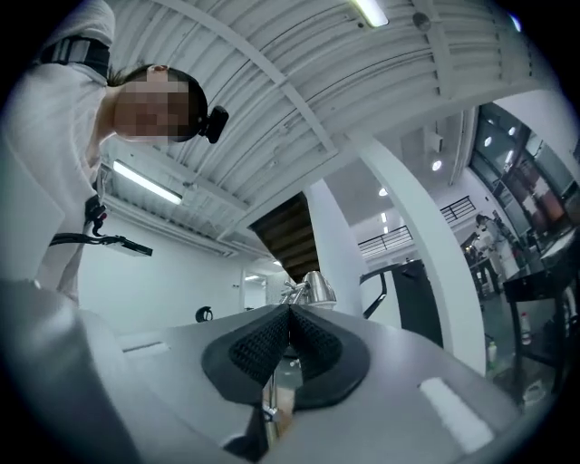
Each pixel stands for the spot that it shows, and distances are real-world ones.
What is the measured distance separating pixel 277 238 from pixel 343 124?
2.030 meters

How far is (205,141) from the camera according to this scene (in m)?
1.236

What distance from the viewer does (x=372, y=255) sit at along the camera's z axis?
15.064ft

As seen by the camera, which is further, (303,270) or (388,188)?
(303,270)

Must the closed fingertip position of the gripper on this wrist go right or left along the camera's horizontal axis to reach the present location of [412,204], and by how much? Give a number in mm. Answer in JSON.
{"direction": "right", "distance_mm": 808}

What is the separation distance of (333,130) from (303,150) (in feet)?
1.377

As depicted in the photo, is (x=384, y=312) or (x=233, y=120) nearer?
(x=384, y=312)

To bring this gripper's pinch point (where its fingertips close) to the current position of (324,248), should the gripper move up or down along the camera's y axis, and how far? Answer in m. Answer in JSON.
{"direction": "down", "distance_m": 0.080}

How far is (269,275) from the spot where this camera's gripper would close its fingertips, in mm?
3844

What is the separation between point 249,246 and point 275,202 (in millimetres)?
1551

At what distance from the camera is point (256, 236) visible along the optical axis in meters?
2.660

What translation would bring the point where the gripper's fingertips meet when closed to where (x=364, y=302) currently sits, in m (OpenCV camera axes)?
(0.681, 0.566, 0.986)

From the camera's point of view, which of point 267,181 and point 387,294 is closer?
point 387,294

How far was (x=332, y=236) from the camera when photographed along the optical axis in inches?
63.87

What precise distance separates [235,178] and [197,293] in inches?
90.01

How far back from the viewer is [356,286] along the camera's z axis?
1.751 m

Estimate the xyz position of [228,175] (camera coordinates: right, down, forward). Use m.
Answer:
(-0.842, -0.804, 1.670)

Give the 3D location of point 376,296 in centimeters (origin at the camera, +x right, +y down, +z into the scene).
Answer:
(73.4, 53.3, 100.6)

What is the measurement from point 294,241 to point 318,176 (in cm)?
118.0

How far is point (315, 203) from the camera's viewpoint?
62.77 inches

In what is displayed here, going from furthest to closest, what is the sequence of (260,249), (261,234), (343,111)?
(260,249)
(261,234)
(343,111)

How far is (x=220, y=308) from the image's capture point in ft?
8.237

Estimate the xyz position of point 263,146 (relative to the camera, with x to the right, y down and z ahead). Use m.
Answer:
(-0.321, -1.021, 1.400)

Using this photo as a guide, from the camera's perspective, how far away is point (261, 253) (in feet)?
10.299

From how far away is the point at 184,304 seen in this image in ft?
6.546

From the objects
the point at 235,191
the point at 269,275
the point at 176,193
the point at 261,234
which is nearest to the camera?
the point at 176,193

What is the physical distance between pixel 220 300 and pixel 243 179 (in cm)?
247.3
